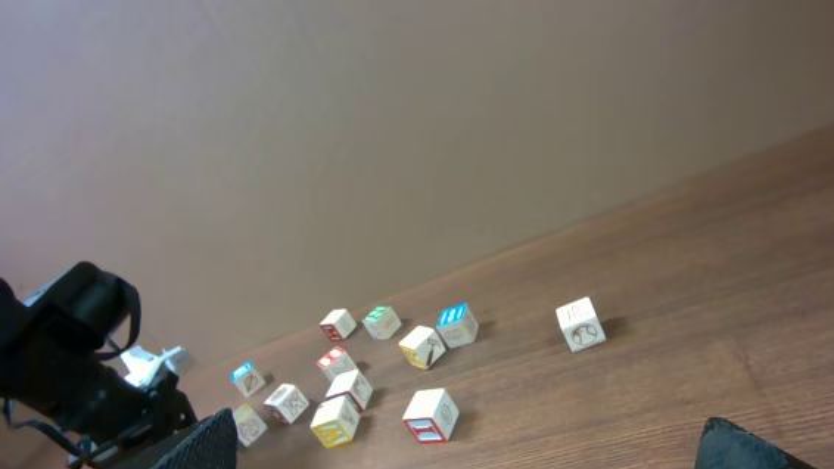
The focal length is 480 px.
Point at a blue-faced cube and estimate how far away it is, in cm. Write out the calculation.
Pixel: (457, 325)
Edges: (448, 309), (466, 344)
Span in pixels = √((466 - 448)² + (344 - 309)²) = 39 px
Physical span ≈ 4.0 cm
Distance from the camera = focal length × physical span / span in pixels = 480 × 4.0 / 39 = 49.2 cm
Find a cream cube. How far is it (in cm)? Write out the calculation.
Pixel: (430, 418)
Edges: (419, 442), (444, 391)
Span in pixels = √((444 - 419)² + (442 - 391)²) = 57 px
Physical span ≈ 4.7 cm
Distance from the camera = focal length × physical span / span in pixels = 480 × 4.7 / 57 = 39.6 cm
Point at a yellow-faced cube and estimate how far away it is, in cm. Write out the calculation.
Pixel: (335, 421)
Edges: (313, 429), (358, 414)
Span in pixels = √((358 - 313)² + (429 - 414)²) = 47 px
Physical span ≈ 4.1 cm
Distance from the camera = focal length × physical span / span in pixels = 480 × 4.1 / 47 = 41.9 cm
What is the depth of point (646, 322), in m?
0.389
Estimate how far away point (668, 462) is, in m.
0.276
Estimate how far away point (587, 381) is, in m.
0.362
